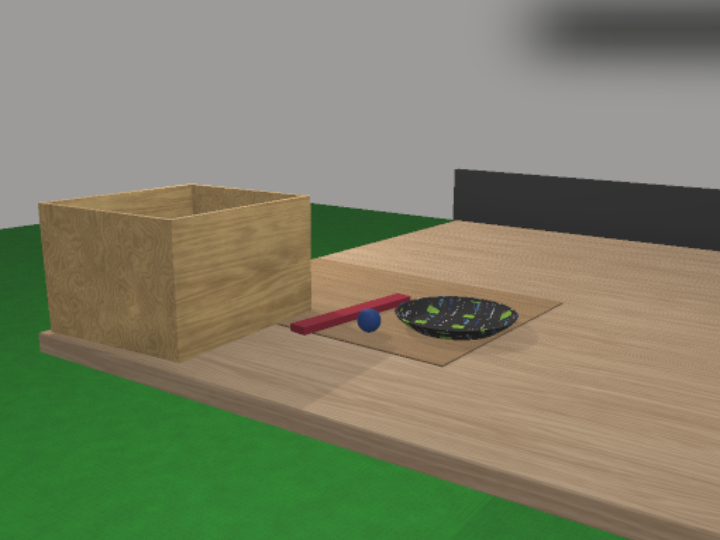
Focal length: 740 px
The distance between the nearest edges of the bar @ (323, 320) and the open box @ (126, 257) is 36mm.
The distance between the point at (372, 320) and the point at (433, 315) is 122mm.
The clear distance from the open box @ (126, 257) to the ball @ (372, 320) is 110mm.
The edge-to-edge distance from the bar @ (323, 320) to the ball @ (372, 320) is 35mm.
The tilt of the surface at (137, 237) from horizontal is 90°.
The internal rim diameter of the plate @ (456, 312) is 163mm.
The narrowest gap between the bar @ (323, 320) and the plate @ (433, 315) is 38mm.
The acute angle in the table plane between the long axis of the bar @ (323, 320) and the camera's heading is 43°.
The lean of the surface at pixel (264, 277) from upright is 0°.
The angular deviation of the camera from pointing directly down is 77°.
